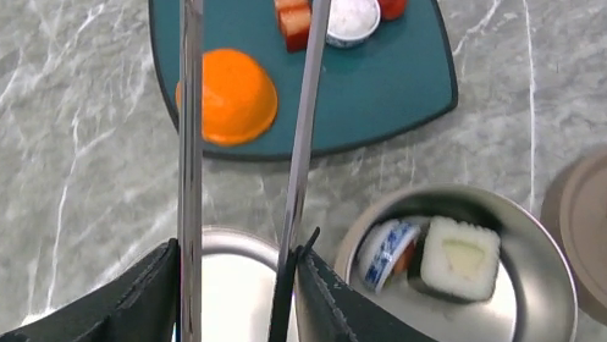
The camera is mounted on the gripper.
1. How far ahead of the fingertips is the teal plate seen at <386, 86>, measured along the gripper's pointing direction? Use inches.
6.6in
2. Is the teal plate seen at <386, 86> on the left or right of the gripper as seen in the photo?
Right
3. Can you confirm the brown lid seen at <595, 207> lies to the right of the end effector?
Yes
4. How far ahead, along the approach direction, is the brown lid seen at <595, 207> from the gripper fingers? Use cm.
9.5cm
